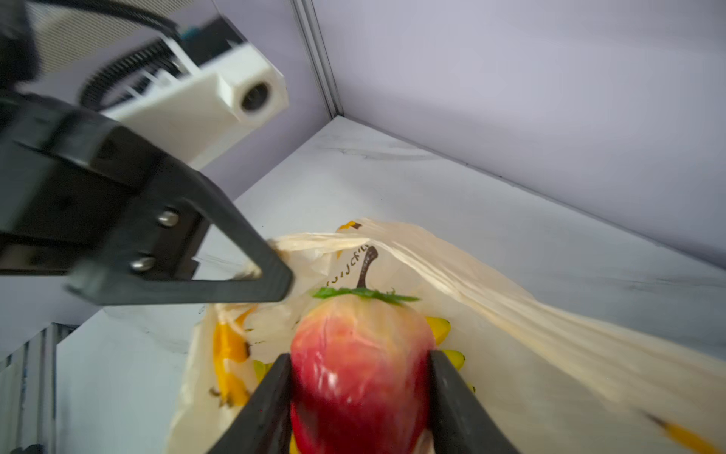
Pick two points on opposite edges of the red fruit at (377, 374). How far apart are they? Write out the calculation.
Real span ~ 4.2 cm
Endpoints: (293, 374), (427, 374)
Span in the image = 427 - 293 = 134 px
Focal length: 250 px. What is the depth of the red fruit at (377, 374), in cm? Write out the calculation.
Depth = focal length * real span / span in the image = 250 * 4.2 / 134 = 7.8 cm
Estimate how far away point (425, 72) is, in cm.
42.1
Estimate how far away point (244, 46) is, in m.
0.137
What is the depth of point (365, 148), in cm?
55.4
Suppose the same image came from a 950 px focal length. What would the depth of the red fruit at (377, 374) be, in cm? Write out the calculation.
Depth = focal length * real span / span in the image = 950 * 4.2 / 134 = 29.8 cm
